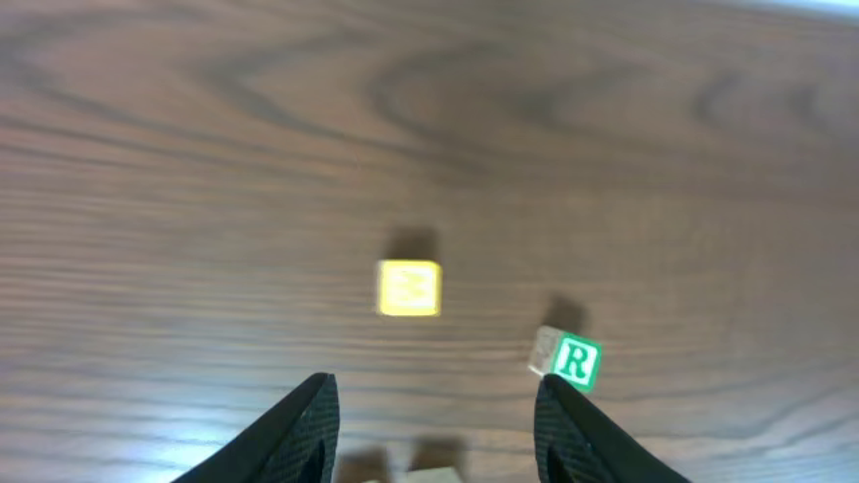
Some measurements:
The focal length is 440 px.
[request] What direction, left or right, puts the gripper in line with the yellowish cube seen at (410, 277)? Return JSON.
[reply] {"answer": "left"}
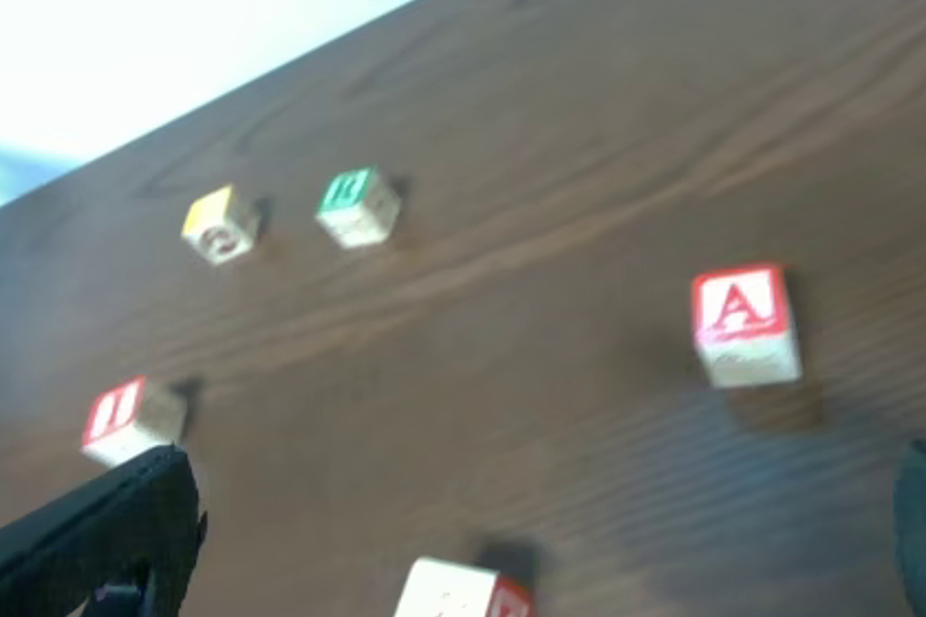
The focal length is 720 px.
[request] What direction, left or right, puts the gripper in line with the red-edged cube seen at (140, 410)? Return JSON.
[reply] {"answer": "left"}
